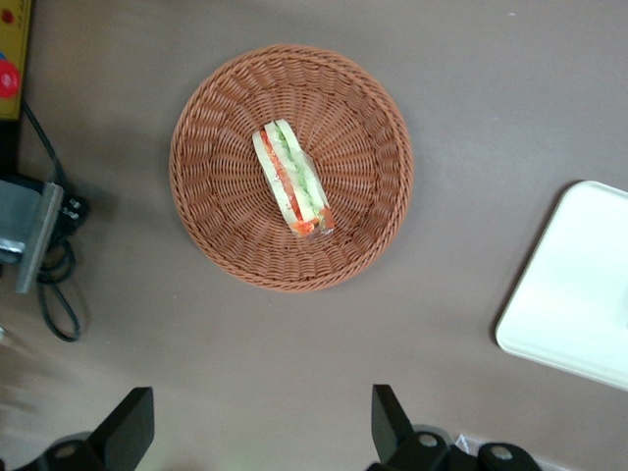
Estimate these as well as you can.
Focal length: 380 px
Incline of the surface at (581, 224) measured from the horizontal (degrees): 1
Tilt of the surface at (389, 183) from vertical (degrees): 27
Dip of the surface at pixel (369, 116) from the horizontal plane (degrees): 63
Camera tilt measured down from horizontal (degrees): 76
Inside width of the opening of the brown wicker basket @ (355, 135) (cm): 27.5
